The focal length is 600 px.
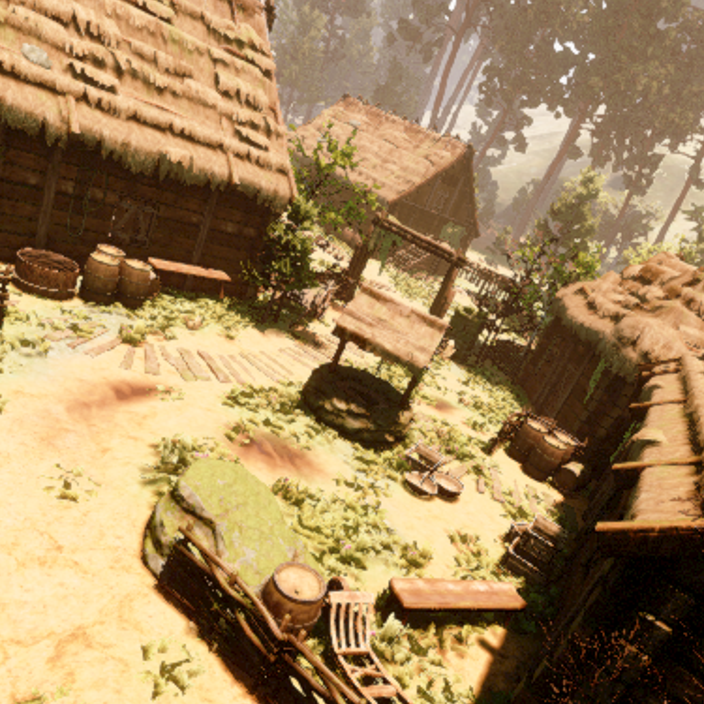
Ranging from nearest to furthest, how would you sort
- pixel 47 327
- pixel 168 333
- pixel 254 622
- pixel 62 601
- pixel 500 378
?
1. pixel 254 622
2. pixel 62 601
3. pixel 47 327
4. pixel 168 333
5. pixel 500 378

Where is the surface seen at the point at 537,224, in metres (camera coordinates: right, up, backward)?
(12.71, 8.44, -41.83)

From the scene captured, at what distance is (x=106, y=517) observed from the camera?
26.4ft

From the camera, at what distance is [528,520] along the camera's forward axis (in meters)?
12.6

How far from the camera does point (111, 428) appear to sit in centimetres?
1007

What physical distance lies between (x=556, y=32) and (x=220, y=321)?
186 feet

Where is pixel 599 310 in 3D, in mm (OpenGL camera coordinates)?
(7871, 1212, -19077)

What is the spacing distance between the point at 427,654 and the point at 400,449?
19.5ft

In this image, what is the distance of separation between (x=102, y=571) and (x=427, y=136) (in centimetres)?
3653

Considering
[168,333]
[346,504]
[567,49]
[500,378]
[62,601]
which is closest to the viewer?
[62,601]

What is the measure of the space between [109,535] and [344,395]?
243 inches

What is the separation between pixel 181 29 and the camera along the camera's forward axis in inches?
670

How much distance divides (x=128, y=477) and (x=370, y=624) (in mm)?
4141

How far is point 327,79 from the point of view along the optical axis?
78.3 m

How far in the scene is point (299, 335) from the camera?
1804 centimetres

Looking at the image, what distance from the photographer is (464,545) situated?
10.8 m

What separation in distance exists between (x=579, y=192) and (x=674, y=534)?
131 ft

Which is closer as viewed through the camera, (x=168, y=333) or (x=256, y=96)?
(x=168, y=333)

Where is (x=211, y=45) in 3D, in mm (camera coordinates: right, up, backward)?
(-3820, 8227, -17678)

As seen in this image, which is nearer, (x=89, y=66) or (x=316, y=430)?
(x=316, y=430)

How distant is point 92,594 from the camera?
6848 millimetres

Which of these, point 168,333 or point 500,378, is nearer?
point 168,333

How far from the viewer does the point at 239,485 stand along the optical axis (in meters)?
8.25
